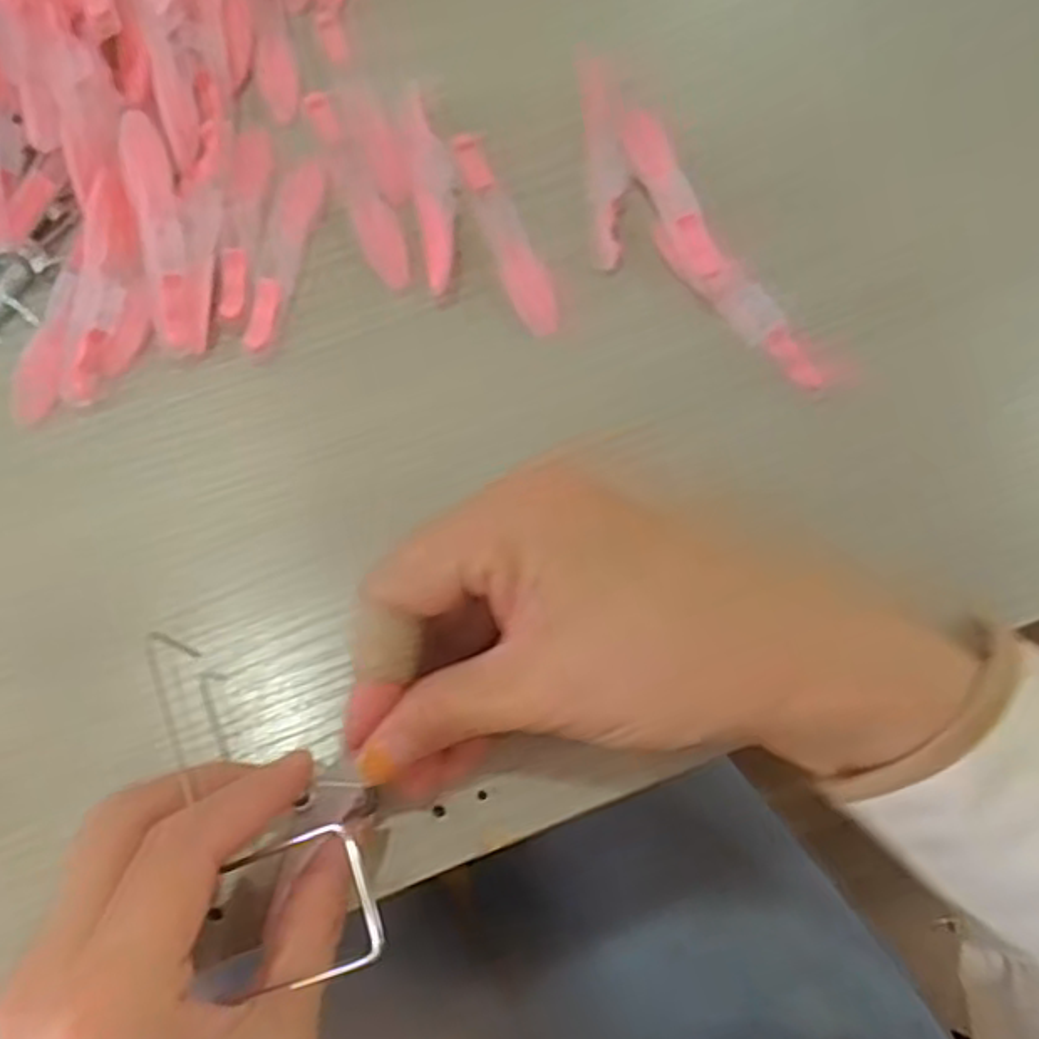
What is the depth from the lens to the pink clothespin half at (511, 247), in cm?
32.5
